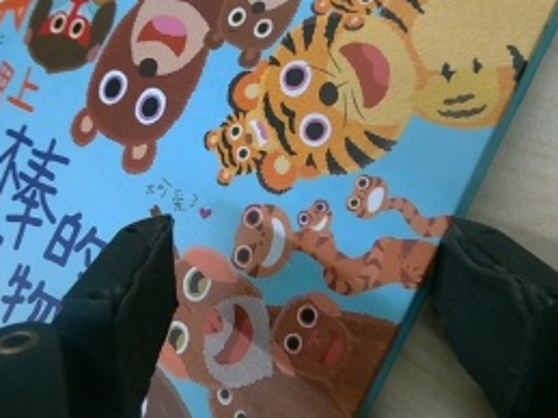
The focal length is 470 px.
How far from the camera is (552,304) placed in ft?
0.213

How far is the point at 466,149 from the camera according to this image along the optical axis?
0.098 meters

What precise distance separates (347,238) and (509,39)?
0.188 ft

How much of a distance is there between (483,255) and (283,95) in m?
0.077

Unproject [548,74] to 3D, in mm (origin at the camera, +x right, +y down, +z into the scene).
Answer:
(63, -31, 111)

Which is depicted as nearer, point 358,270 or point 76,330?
point 76,330

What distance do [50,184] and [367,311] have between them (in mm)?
121

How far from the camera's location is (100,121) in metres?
0.163

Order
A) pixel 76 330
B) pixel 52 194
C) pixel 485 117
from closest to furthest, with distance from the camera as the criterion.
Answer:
1. pixel 76 330
2. pixel 485 117
3. pixel 52 194

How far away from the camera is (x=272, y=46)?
5.52 inches

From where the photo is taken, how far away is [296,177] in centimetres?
12.9

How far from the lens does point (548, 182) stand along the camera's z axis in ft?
0.350

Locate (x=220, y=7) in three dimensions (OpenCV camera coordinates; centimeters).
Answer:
(-1.9, -6.5, 15.1)

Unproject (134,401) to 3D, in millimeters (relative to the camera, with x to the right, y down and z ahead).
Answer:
(-23, 31, 74)

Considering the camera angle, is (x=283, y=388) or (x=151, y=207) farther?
(x=151, y=207)

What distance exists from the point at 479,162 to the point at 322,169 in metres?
0.038

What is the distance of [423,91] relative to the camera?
0.099 m

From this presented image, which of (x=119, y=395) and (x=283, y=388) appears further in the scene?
(x=283, y=388)

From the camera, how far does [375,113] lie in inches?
4.09

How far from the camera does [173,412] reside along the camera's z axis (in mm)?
129

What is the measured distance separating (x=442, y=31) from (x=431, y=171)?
1.20 inches

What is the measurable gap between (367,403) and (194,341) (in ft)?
0.159

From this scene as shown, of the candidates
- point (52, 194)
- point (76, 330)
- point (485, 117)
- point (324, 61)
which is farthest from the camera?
point (52, 194)
